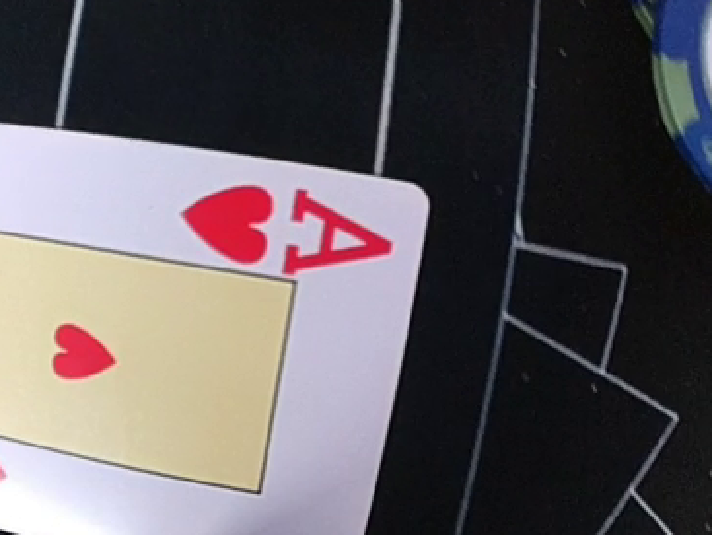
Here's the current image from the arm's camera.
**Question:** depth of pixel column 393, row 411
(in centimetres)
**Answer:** Estimated at 9.2 cm.

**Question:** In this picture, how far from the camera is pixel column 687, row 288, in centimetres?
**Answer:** It's roughly 9.4 cm from the lens.

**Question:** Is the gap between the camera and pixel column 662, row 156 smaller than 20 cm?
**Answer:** yes

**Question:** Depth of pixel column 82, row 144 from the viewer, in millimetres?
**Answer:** Estimated at 86 mm.

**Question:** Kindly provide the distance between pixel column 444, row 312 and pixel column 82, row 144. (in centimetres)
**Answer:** They're about 5.5 cm apart.

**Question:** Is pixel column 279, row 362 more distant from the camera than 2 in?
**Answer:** yes

